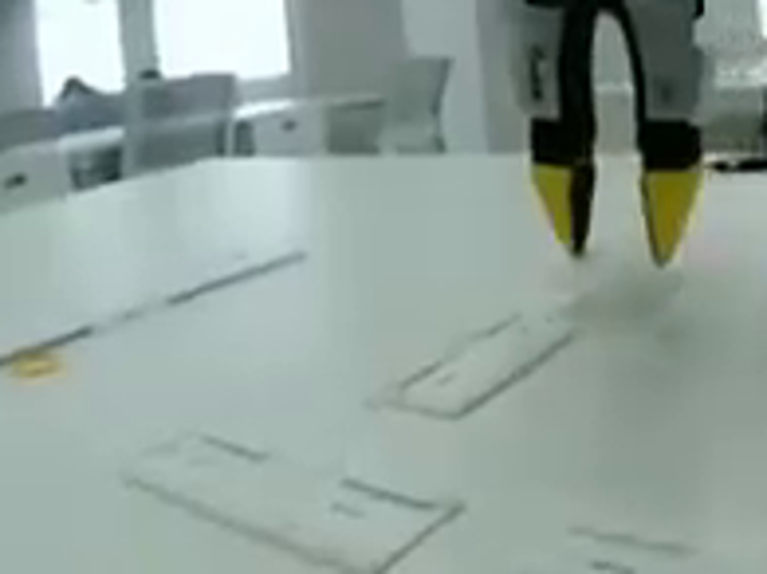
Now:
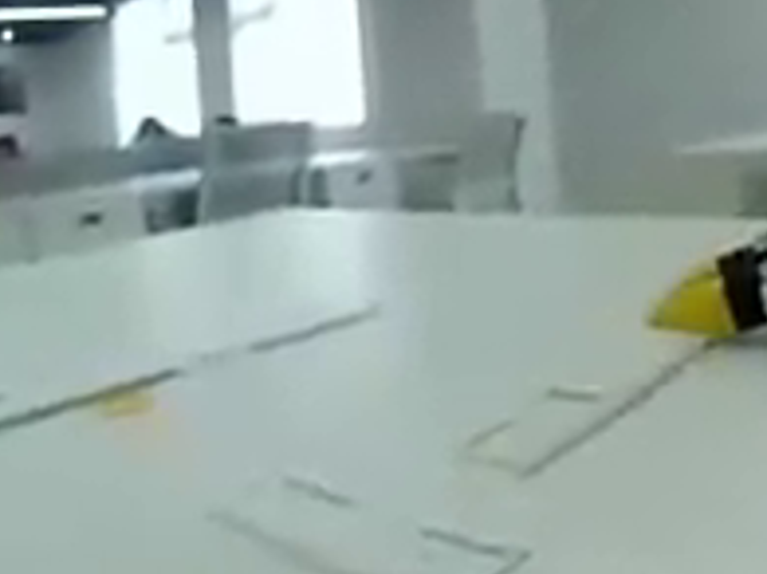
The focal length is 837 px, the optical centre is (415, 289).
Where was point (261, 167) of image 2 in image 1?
[186, 120]
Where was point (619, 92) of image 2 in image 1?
hidden
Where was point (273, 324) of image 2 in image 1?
[193, 276]
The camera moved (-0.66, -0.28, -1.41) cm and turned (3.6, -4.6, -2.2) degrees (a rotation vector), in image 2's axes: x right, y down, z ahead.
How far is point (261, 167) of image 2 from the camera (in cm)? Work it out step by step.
Match in image 1: (186, 120)
Lens distortion: too large to triangulate
Depth: about 262.6 cm
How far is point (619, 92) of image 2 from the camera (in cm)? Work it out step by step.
Match in image 1: hidden, so can't triangulate
Depth: about 484.4 cm
